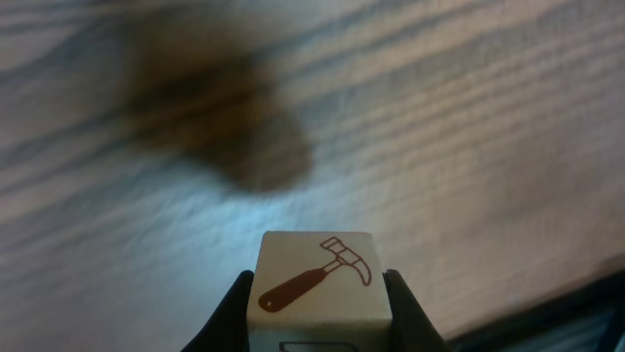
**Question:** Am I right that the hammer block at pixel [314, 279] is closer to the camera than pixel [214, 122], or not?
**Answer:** Yep.

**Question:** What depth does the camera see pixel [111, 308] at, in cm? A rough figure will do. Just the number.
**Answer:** 12

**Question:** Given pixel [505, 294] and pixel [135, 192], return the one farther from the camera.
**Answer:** pixel [505, 294]

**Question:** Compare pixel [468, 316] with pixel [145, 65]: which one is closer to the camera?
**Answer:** pixel [145, 65]

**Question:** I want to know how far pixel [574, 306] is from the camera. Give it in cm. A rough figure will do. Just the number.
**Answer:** 22

